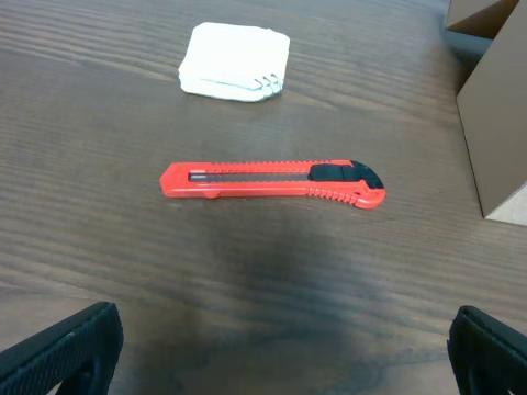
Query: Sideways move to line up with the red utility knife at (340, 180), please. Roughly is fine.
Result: 4 centimeters right
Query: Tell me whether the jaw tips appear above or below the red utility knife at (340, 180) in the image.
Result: below
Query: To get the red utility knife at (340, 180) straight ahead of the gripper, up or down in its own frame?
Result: down
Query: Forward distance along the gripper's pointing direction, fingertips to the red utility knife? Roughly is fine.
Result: 15 centimeters
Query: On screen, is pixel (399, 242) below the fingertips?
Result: no
